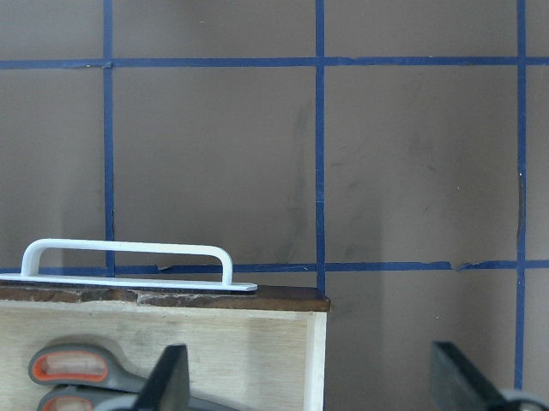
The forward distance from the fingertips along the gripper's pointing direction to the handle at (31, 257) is 163 millimetres.
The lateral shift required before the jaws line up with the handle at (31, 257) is 212 millimetres to the left.
